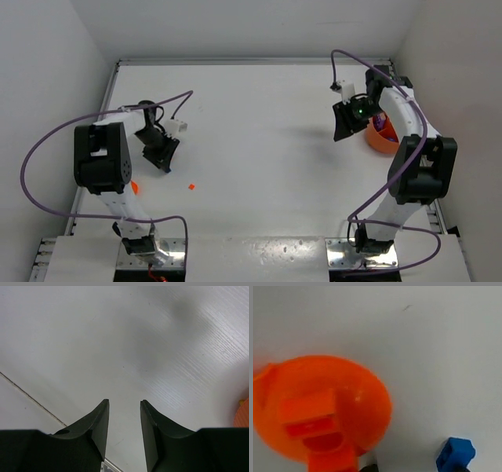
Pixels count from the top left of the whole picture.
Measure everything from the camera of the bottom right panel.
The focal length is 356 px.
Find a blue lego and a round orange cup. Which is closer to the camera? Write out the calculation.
Blue lego: at (455, 456), depth ≈ 14.3 cm
Round orange cup: at (274, 391), depth ≈ 10.6 cm
Compare the depths: 10.6 < 14.3
Answer: round orange cup
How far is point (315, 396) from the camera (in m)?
0.106
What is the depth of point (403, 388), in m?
0.123
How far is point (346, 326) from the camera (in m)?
0.103
